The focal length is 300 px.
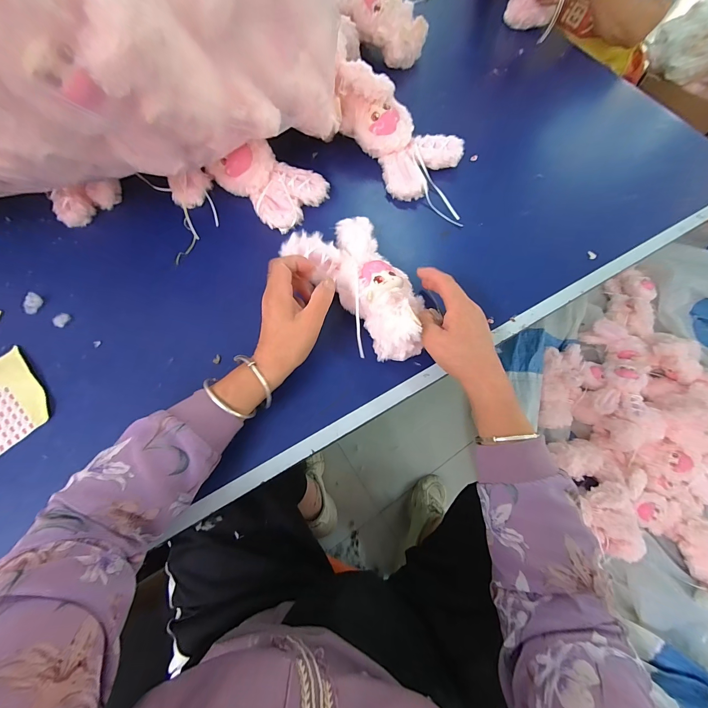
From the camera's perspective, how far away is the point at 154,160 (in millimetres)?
367

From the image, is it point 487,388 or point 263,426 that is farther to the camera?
point 263,426

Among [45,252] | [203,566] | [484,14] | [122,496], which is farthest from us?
[484,14]

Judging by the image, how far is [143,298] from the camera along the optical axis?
430 mm

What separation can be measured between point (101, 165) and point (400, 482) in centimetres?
86.9

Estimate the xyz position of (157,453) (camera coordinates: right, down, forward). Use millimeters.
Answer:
(-189, 95, 291)

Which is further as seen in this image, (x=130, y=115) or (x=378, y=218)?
(x=378, y=218)

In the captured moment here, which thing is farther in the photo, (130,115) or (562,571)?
(130,115)

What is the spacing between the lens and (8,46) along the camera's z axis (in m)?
0.244

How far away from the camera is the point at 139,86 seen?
0.927 feet

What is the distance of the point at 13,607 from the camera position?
19.1 centimetres

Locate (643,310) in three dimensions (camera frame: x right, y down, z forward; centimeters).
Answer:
(90.3, -13.7, 95.0)

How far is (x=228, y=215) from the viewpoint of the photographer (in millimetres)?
481

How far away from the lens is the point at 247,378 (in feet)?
1.070

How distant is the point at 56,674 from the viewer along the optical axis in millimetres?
171

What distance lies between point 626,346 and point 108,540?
3.856 ft

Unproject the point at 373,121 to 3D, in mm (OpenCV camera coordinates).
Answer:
(30, -369, 482)

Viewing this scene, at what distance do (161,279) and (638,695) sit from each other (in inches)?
25.03

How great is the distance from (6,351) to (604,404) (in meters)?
1.225

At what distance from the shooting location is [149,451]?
0.289 meters

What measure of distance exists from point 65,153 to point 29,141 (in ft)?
0.089

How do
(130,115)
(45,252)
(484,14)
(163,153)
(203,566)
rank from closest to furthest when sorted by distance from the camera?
(130,115) → (163,153) → (203,566) → (45,252) → (484,14)

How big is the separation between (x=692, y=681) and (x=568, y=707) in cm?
84.3
